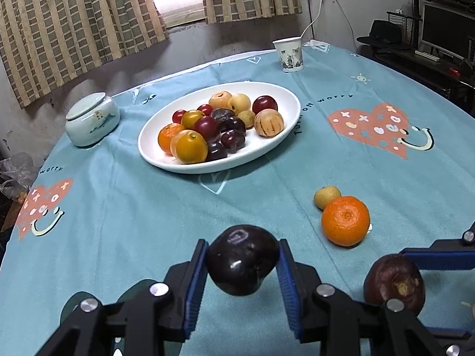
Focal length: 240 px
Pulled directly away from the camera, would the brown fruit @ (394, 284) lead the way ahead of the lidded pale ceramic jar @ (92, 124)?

No

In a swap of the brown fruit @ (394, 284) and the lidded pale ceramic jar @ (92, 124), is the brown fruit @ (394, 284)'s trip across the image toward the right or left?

Left

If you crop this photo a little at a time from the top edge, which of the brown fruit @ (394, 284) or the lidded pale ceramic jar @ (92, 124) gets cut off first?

The lidded pale ceramic jar

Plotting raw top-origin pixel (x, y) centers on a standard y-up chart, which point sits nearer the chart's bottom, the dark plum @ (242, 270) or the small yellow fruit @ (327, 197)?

The small yellow fruit

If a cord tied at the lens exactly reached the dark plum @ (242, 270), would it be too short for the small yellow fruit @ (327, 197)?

Yes

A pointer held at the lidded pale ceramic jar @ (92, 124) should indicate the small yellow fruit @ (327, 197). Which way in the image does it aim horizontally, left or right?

Right

